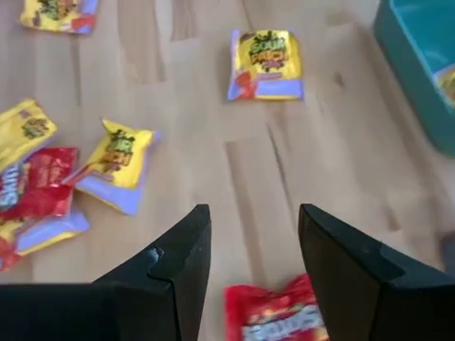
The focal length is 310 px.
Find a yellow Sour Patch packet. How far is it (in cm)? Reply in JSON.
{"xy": [19, 132], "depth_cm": 28.0}
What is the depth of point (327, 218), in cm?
9.3
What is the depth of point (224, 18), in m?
0.337
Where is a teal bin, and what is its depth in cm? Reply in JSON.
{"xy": [431, 32], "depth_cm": 32.1}
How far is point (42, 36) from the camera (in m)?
0.334
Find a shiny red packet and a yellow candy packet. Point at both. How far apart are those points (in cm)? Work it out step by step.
Shiny red packet: at (25, 195), depth ≈ 24.7 cm
Yellow candy packet: at (265, 50), depth ≈ 29.9 cm
Difference across the image ≈ 24.2 cm
Depth difference = 29.9 - 24.7 = 5.2 cm
Total distance = √(difference across the image² + depth difference²) = √(24.2² + 5.2²) = 24.8 cm
